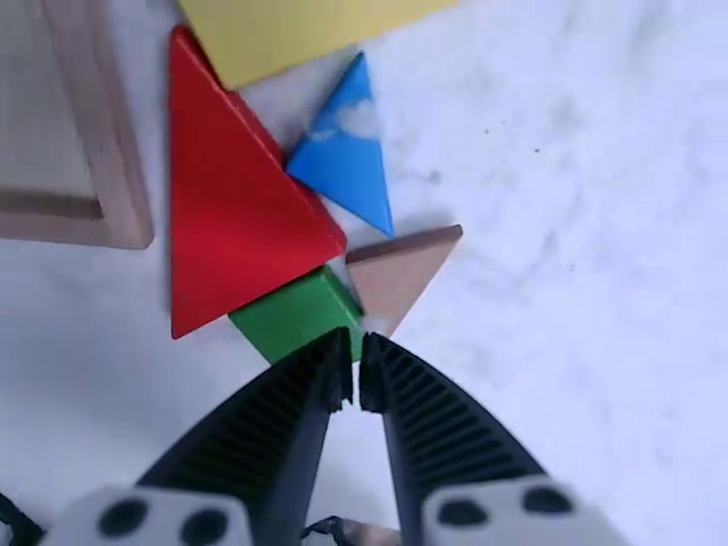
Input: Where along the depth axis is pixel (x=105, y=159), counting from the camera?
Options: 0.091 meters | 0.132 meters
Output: 0.132 meters
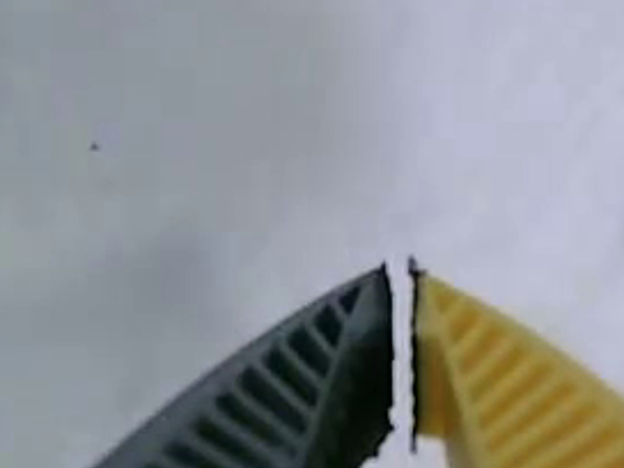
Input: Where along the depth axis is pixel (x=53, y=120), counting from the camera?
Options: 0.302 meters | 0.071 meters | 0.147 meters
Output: 0.147 meters
